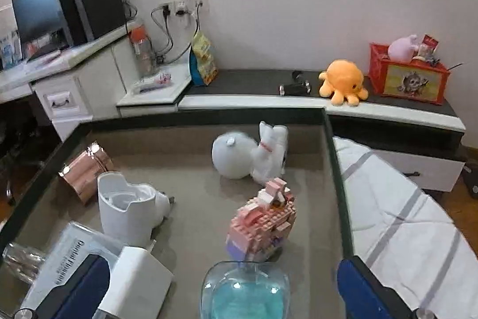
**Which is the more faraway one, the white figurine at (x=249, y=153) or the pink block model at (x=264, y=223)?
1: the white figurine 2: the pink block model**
1

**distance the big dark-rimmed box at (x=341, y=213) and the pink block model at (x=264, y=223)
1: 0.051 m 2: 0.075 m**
1

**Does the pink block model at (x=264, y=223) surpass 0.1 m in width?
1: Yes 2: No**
2

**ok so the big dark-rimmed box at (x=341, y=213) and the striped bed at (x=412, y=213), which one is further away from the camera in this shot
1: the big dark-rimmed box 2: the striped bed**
2

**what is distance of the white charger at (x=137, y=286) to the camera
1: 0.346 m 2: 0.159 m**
2

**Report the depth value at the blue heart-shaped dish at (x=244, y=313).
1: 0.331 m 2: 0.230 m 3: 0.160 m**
3

